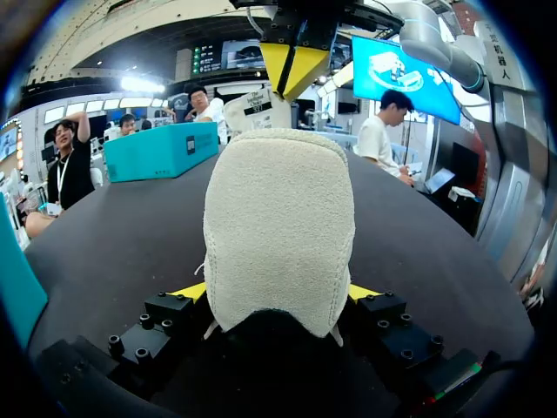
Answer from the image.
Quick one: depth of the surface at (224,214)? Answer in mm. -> 63 millimetres.
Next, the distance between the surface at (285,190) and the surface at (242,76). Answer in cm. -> 638.4 centimetres.
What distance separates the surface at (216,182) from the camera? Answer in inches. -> 2.5 inches.
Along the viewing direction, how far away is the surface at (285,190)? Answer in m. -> 0.061 metres.
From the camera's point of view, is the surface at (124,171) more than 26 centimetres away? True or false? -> True.
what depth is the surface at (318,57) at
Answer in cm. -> 7.5 centimetres.
